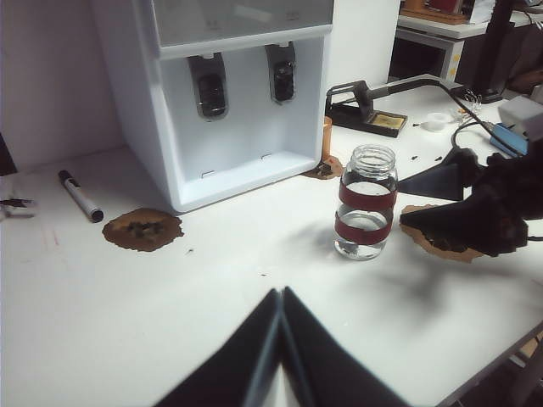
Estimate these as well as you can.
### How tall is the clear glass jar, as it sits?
12.7 cm.

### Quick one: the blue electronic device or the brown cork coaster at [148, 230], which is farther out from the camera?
The blue electronic device.

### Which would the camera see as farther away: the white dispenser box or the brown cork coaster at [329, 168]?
The brown cork coaster.

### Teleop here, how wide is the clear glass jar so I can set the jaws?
5.8 cm.

